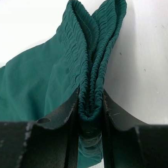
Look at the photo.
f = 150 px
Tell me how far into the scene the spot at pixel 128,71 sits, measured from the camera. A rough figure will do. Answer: 28 cm
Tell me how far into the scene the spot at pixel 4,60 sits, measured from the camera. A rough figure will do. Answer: 43 cm
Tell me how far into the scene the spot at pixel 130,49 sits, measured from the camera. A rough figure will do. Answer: 29 cm
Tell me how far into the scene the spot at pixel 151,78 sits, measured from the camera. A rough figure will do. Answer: 26 cm
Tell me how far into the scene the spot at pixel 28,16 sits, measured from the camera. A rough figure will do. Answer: 43 cm
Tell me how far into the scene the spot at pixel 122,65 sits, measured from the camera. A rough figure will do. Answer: 29 cm
